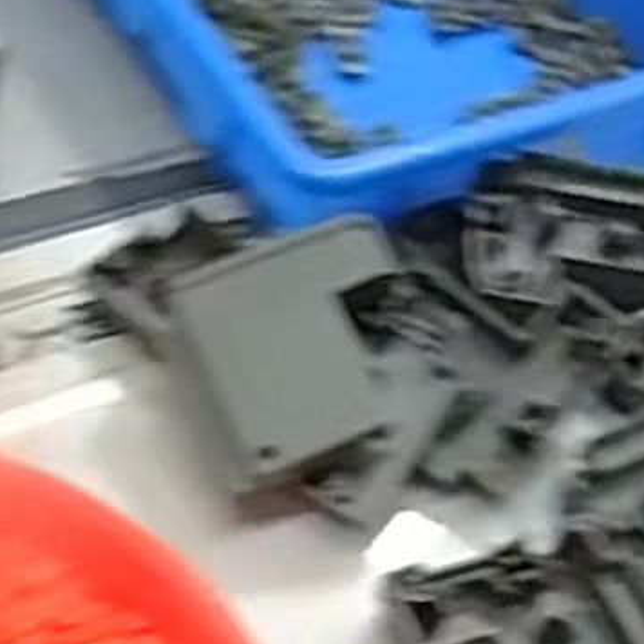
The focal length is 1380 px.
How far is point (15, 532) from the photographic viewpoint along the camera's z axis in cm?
41.2

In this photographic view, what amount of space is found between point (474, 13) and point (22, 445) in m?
0.327

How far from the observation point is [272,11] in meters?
0.633

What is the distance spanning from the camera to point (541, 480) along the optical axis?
48.7 centimetres

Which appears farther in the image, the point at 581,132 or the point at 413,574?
the point at 581,132

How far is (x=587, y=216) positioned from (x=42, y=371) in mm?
219

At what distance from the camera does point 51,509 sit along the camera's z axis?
1.377ft

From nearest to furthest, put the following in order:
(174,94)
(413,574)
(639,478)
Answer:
(413,574) < (639,478) < (174,94)

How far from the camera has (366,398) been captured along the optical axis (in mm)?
459

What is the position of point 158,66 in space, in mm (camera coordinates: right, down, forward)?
(-70, -109, 583)

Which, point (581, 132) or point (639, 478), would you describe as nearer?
point (639, 478)

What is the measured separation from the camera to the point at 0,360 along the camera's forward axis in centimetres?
48.4

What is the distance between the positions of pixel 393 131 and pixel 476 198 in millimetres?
77

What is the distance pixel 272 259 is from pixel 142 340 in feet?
0.228

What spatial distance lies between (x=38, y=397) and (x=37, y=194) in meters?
0.111

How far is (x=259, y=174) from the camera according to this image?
0.528 meters

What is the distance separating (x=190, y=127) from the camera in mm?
570

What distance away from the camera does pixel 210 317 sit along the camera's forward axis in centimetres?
46.0

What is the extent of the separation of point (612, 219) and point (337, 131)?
0.117 meters

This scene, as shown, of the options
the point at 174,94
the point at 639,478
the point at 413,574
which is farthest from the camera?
the point at 174,94

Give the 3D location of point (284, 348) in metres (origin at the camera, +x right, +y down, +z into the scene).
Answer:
(-0.013, 0.009, 0.459)

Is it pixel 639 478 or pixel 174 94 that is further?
pixel 174 94

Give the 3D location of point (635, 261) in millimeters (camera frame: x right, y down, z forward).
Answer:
(121, -24, 550)
